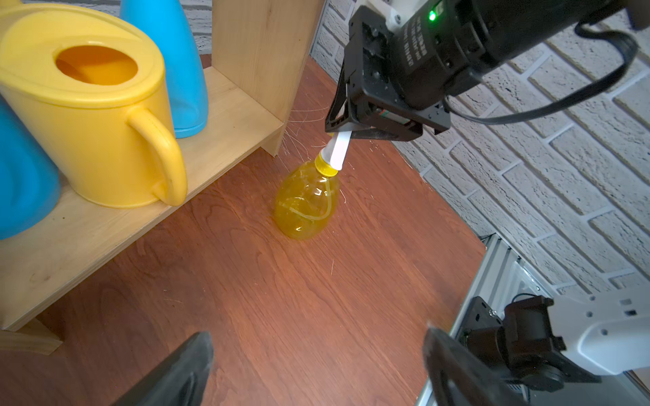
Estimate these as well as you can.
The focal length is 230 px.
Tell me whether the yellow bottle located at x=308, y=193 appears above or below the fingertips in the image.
In the image, the yellow bottle located at x=308, y=193 is above the fingertips.
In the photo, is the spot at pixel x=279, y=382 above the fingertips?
No.
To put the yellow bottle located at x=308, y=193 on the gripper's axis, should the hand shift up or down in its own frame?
Go down.
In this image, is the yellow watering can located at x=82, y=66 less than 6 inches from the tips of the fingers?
no
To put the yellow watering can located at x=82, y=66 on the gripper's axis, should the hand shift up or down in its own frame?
Shift up.
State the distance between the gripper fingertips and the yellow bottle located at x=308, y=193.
Something like 220 millimetres.
